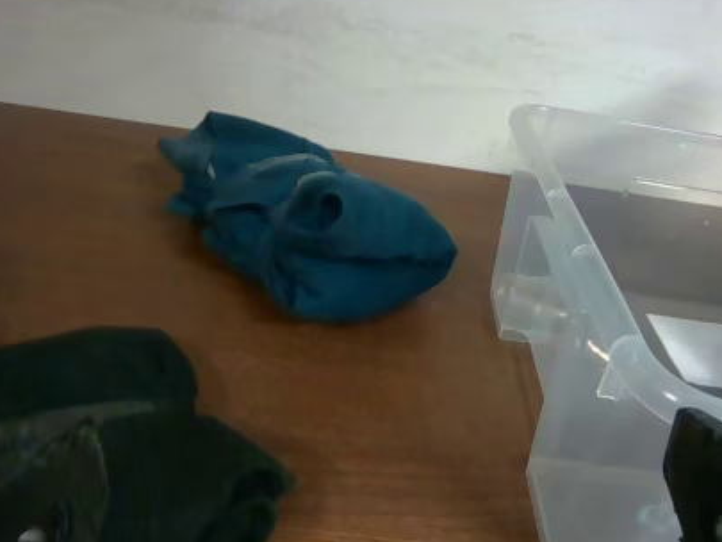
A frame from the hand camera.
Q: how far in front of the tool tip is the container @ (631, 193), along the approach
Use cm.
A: 31.9 cm more.
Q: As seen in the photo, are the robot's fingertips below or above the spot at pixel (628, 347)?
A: In the photo, the robot's fingertips are below the spot at pixel (628, 347).
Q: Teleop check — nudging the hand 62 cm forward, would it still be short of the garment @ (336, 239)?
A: No.
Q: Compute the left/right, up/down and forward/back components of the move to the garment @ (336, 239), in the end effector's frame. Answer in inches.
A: Using the gripper's own axes, the move from the fingertips to the garment @ (336, 239) is 1.3 in to the left, 3.4 in down and 9.9 in forward.
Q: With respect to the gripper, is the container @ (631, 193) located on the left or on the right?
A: I'd say right.
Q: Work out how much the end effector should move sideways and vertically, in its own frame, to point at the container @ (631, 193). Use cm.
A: You'd move 17.3 cm to the right and 8.2 cm down.
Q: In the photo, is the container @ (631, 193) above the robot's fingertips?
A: Yes.
